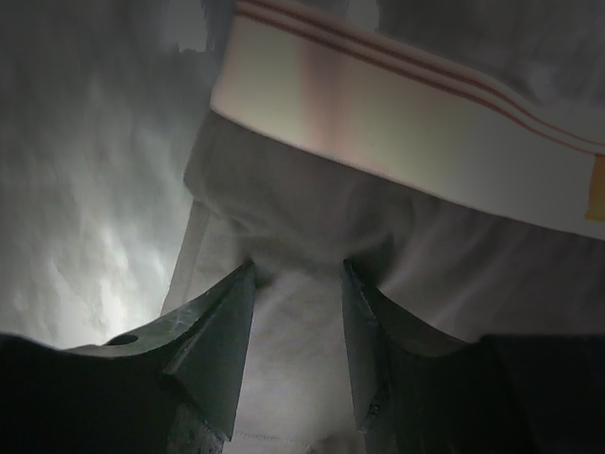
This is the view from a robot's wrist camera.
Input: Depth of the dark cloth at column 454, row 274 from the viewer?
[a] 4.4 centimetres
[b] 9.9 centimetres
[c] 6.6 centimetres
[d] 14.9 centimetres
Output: d
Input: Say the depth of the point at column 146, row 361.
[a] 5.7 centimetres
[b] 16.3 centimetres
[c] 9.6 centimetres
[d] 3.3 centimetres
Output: a
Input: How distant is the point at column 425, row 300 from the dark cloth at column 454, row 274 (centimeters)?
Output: 1.6 centimetres
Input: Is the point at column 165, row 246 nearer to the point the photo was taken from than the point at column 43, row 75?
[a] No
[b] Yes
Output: a
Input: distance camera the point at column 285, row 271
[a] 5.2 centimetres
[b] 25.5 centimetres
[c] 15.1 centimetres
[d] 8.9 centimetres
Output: c
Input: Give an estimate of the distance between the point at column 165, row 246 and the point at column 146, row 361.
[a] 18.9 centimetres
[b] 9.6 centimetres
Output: b
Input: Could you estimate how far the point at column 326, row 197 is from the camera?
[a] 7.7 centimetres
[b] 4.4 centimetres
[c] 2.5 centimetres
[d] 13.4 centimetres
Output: d
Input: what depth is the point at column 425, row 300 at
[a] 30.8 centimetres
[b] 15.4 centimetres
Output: b
